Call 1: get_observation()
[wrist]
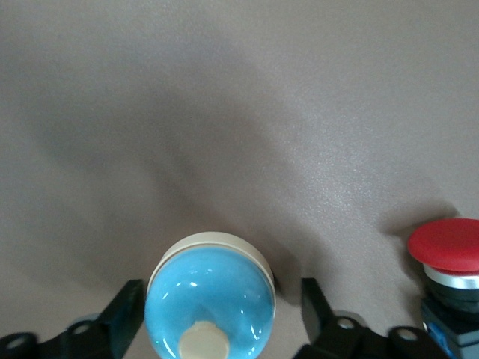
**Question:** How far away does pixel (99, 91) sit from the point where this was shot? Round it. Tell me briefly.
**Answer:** 14 cm.

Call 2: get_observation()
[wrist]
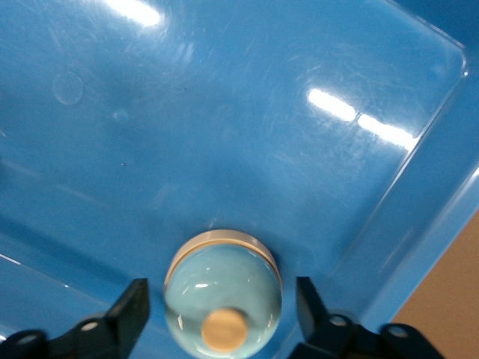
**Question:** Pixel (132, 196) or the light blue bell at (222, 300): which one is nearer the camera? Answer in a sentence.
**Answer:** I'd say the light blue bell at (222, 300).

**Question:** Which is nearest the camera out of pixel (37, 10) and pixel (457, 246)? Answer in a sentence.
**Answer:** That would be pixel (37, 10).

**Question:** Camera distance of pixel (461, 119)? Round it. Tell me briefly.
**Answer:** Estimated at 13 cm.

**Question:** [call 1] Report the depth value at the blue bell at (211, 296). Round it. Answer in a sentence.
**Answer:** The camera is 12 cm from the blue bell at (211, 296).

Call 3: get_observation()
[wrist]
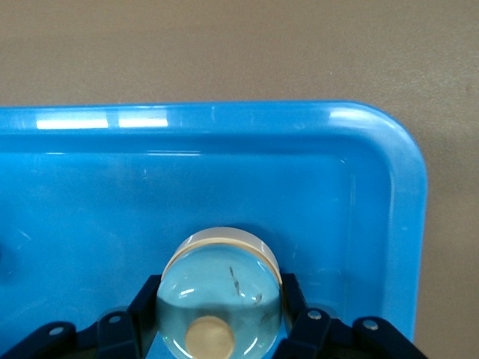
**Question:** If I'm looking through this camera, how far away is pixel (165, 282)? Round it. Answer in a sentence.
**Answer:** Pixel (165, 282) sits about 13 cm away.

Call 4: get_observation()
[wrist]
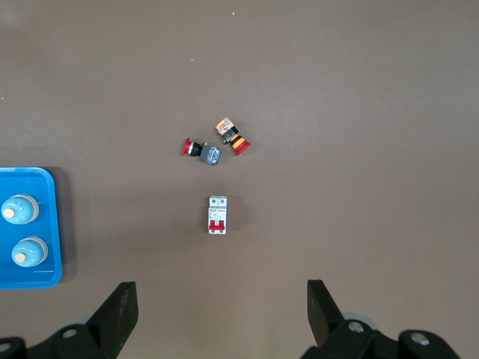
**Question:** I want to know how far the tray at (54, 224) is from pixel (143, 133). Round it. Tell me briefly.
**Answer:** Around 27 cm.

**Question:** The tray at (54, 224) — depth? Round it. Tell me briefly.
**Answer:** Roughly 61 cm.

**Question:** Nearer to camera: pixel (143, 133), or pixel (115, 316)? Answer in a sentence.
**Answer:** The nearer one is pixel (115, 316).

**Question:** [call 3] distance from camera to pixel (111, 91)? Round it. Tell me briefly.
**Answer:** 17 cm or so.

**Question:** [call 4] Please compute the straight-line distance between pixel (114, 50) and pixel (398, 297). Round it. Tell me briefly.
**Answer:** About 85 cm, straight-line.

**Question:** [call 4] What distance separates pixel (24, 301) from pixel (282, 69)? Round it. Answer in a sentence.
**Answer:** I'd say 78 cm.

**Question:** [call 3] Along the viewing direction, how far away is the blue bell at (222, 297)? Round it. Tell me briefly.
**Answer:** Depth: 12 cm.

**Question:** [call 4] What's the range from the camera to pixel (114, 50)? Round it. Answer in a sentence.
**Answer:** Pixel (114, 50) sits about 60 cm away.

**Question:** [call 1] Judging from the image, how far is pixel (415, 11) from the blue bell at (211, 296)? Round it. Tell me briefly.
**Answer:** Roughly 15 cm.

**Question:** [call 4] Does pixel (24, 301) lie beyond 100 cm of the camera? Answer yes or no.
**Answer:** No.

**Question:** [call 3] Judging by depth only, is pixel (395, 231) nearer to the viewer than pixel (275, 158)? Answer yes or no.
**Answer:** Yes.

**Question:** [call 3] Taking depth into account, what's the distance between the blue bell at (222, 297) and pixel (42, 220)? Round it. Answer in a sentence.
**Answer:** It's about 14 cm.

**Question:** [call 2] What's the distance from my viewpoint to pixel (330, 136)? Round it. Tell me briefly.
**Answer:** 15 cm.

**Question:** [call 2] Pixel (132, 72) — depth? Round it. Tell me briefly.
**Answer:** 15 cm, roughly.

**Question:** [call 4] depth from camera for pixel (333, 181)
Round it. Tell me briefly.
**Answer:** About 64 cm from the camera.

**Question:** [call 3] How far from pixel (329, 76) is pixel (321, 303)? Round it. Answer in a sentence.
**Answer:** I'd say 12 cm.

